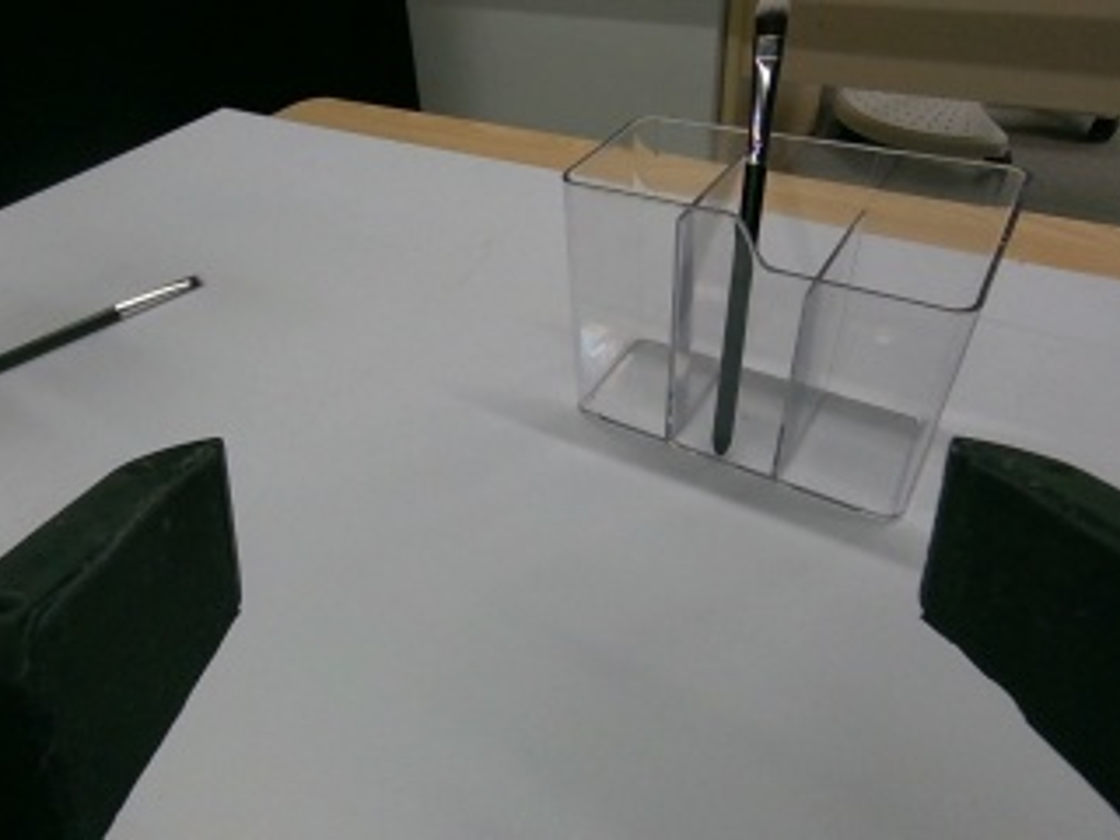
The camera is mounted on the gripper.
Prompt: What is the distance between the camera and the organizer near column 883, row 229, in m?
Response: 0.26

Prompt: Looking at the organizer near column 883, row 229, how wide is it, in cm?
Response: 12

